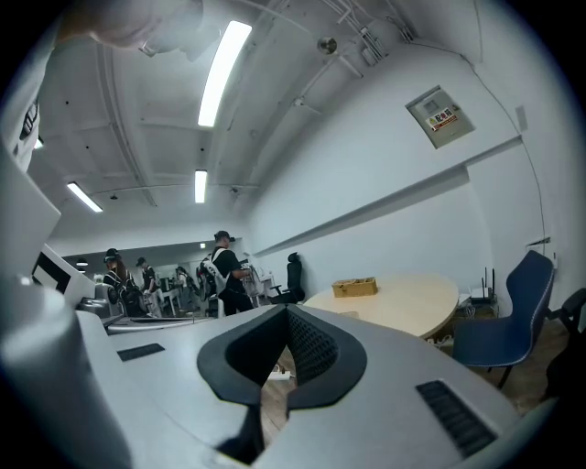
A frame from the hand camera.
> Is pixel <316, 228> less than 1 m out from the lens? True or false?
false
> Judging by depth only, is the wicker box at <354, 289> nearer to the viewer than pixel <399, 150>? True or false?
true
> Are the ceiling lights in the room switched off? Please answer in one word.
No
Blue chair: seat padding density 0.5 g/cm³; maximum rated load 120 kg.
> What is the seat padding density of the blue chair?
The seat padding density of the blue chair is 0.5 g/cm³.
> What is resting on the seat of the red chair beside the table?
The chair is blue, not red.
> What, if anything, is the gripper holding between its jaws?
Nothing
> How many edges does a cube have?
A cube has twelve edges.
